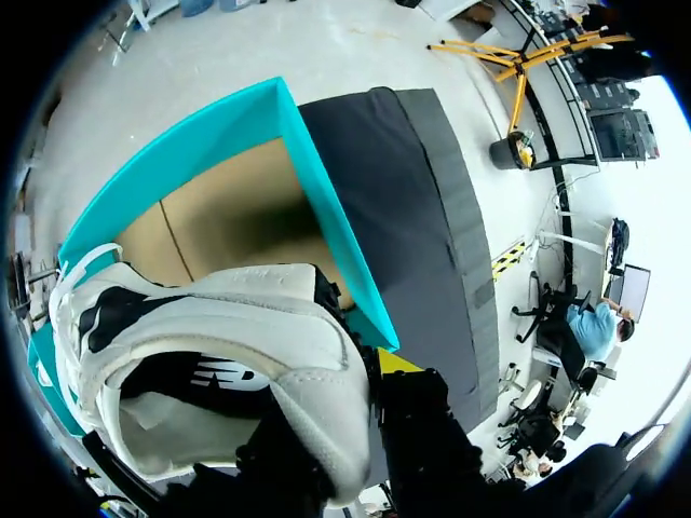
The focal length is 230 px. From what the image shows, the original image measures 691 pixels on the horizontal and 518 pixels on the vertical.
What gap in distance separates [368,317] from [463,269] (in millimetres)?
234

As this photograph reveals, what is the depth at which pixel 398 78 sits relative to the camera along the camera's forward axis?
3.371 feet

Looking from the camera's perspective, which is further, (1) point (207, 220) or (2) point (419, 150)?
(2) point (419, 150)

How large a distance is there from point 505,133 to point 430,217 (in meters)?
1.730

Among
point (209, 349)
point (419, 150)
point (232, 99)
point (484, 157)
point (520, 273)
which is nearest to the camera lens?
point (209, 349)

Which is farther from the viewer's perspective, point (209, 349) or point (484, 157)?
point (484, 157)

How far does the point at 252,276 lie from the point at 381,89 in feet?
1.257

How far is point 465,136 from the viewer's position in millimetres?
1220

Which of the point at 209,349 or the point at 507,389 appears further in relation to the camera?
the point at 507,389

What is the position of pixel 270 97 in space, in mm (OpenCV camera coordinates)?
(-89, -167, 166)

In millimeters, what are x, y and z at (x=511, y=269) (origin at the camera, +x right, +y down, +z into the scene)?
(1200, 27, 1526)

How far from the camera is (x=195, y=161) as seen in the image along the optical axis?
20.4cm

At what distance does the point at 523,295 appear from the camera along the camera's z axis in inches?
64.89

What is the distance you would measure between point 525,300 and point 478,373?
1.687 meters

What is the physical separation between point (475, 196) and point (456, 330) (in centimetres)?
27.7

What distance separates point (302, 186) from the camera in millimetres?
292

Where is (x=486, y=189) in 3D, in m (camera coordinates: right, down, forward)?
(0.867, -0.528, 1.332)

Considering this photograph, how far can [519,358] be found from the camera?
1.883 m

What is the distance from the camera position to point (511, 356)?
179.4 centimetres

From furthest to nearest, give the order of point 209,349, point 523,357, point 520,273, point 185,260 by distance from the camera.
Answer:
point 523,357 > point 520,273 > point 185,260 > point 209,349

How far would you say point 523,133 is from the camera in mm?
1050

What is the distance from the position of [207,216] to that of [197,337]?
0.267 m

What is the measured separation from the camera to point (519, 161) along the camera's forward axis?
1.099m
